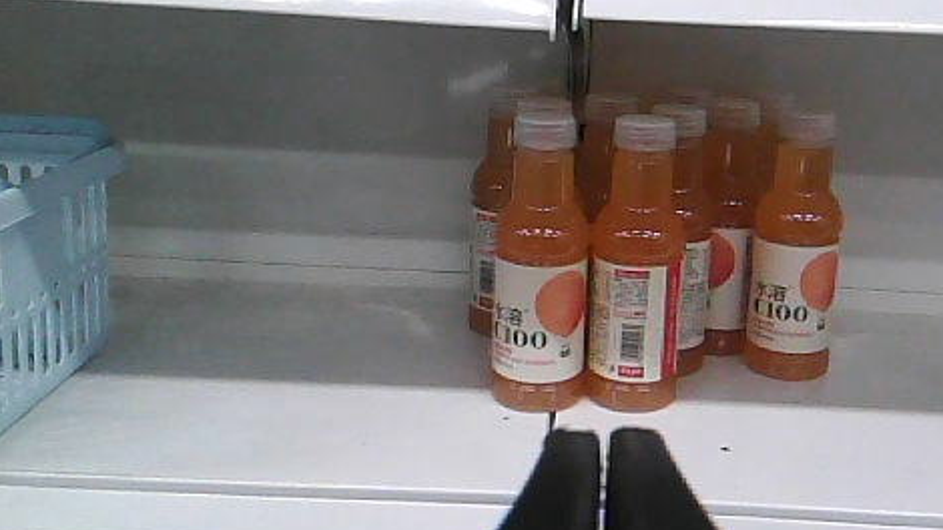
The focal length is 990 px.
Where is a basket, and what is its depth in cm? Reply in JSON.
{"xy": [37, 306], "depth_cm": 62.1}
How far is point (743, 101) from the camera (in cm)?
77.3
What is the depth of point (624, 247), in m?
0.644
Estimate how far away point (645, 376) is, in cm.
66.7
